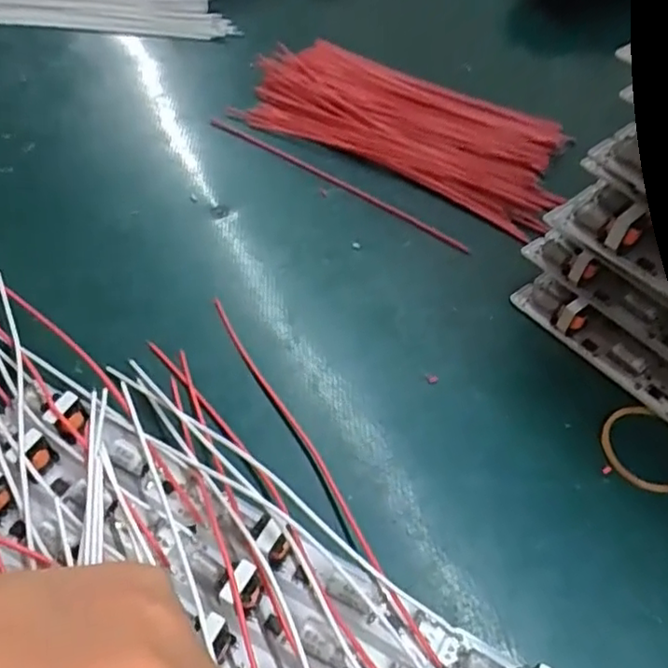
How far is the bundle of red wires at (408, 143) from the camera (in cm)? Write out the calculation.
Opposite edges: (261, 74), (562, 202)
True size ≈ 16.0 cm
Apparent size = √((562 - 261)² + (202 - 74)²) = 327 px
Focal length ≈ 630 px
Depth = focal length × true size / apparent size = 630 × 16.0 / 327 = 30.8 cm
